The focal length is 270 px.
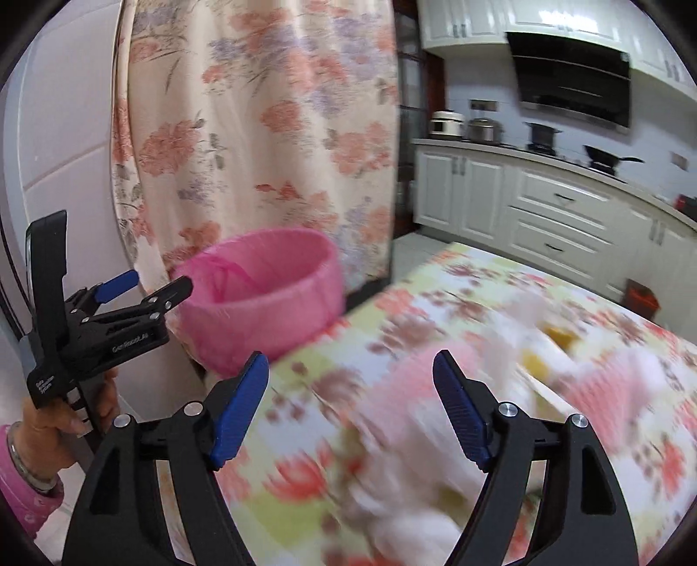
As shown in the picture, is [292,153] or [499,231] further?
[499,231]

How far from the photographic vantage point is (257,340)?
11.07 inches

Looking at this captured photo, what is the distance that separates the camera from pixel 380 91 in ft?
1.80

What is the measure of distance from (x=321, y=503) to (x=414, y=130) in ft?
7.97

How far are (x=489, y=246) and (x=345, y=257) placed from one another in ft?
4.66

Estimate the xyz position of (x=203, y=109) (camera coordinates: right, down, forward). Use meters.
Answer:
(-0.251, -0.306, 0.332)

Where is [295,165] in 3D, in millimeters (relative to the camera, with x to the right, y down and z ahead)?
(-107, -238, 477)

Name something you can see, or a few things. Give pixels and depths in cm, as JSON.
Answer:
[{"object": "tabletop", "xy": [435, 304], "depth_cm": 36.1}]

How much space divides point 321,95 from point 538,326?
1.927 ft

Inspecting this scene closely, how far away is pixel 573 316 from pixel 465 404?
14.73 inches

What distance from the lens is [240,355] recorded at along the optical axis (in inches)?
11.42

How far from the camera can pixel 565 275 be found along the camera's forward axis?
4.203 ft

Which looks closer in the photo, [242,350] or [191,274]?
[242,350]

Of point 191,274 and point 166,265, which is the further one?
point 166,265

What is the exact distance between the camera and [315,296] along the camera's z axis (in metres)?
0.30

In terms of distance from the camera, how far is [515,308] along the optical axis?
33.7cm

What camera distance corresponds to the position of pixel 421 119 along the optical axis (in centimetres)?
197.0

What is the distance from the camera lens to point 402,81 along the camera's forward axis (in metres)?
1.69
